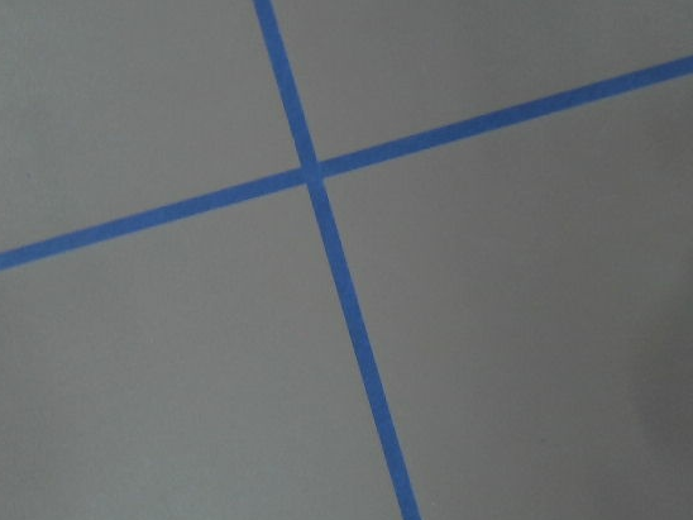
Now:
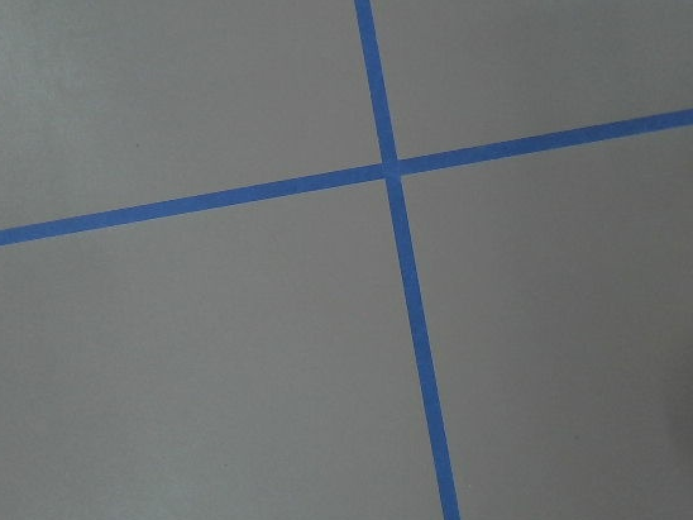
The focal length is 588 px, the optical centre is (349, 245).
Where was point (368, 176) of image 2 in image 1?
[287, 183]
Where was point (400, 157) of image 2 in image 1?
[320, 159]
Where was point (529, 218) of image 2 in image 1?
[467, 210]
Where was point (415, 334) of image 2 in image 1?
[356, 350]
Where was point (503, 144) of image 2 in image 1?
[431, 133]
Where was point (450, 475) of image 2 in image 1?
[410, 496]
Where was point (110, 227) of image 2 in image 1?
[10, 268]
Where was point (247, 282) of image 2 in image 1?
[167, 313]
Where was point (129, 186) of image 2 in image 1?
[25, 221]
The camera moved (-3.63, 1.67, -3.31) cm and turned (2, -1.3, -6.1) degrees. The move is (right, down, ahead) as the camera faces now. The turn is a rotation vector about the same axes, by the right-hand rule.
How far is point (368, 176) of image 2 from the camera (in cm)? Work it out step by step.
Same point in image 1: (287, 183)
Lens distortion: small
Without the rotation = (287, 183) rotated by (-2, 1.3, 6.1) degrees = (306, 198)
Shift in x = 306 - 368 = -62 px
Pixels from centre = 306 - 349 = -43 px
Depth = (focal length * move right - pixels from centre * move ahead) / shift = (588 * (-3.63) - (-43) * (-3.31)) / (-62) = (-2134.44 - 142.33) / (-62) = -2276.77 / (-62) = 36.7 cm
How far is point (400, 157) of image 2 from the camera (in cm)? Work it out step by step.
Same point in image 1: (320, 159)
Lens distortion: small
Without the rotation = (320, 159) rotated by (-2, 1.3, 6.1) degrees = (342, 178)
Shift in x = 342 - 400 = -58 px
Pixels from centre = 342 - 349 = -7 px
Depth = (focal length * move right - pixels from centre * move ahead) / shift = (588 * (-3.63) - (-7) * (-3.31)) / (-58) = (-2134.44 - 23.17) / (-58) = -2157.61 / (-58) = 37.2 cm
